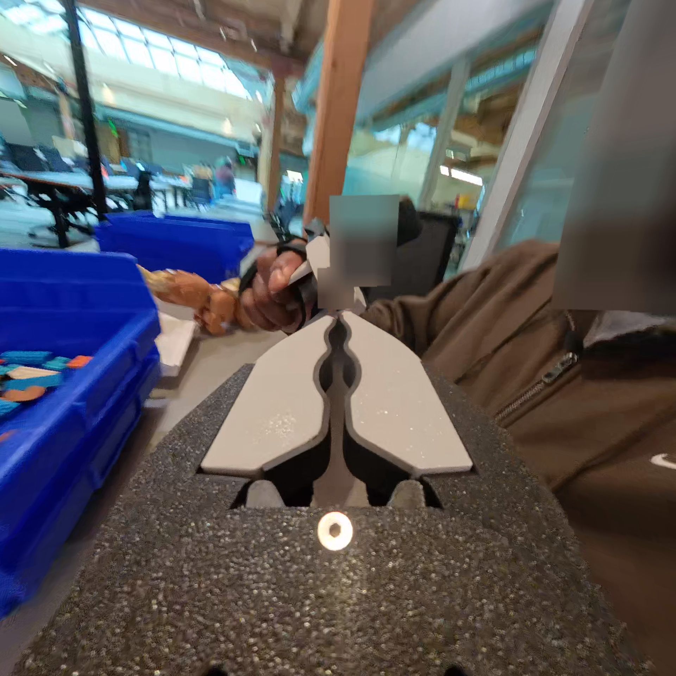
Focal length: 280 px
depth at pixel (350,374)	10.2 cm
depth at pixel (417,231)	28.2 cm
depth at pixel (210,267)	70.9 cm
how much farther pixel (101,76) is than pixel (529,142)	315.7 cm
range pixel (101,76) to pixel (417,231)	770.3 cm
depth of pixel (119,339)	22.3 cm
